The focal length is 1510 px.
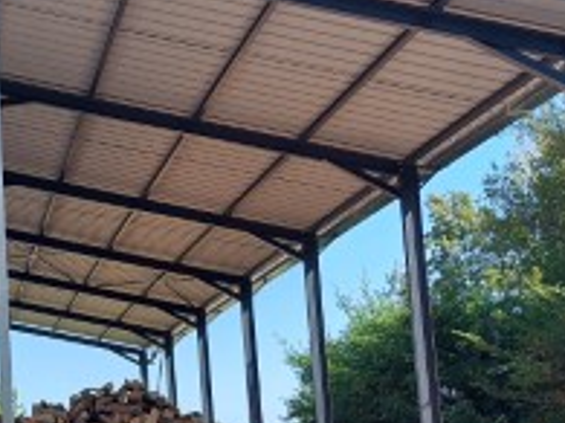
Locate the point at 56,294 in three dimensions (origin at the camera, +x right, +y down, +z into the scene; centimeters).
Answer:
(-397, 145, 2653)

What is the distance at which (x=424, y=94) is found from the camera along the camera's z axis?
1472 cm

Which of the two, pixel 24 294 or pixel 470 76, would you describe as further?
pixel 24 294

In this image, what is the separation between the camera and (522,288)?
2539cm

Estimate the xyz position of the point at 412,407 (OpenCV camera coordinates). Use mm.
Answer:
(2137, 3257, 25737)

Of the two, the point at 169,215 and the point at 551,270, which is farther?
the point at 551,270

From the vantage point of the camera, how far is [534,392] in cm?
2205

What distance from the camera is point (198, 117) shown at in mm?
16241

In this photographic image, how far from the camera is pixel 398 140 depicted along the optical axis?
16218 millimetres

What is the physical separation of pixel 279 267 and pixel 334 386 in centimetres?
477

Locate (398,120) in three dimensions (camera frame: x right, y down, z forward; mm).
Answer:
(1129, -905, 15535)

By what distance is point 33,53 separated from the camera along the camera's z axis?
48.2 ft

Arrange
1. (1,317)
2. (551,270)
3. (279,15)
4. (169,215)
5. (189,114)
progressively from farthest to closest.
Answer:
(551,270) > (169,215) > (189,114) > (279,15) > (1,317)

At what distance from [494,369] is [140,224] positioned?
6268mm

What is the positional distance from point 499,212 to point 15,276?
28.7 ft

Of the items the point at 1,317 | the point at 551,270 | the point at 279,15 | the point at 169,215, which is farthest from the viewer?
the point at 551,270

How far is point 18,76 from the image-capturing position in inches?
612

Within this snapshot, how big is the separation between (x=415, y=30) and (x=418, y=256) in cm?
421

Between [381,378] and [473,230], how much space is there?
17.2 feet

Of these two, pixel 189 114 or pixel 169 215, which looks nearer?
pixel 189 114

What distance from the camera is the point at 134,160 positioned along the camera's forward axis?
18.2 metres

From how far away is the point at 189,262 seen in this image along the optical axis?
23.2m

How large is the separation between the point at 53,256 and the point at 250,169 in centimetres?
669
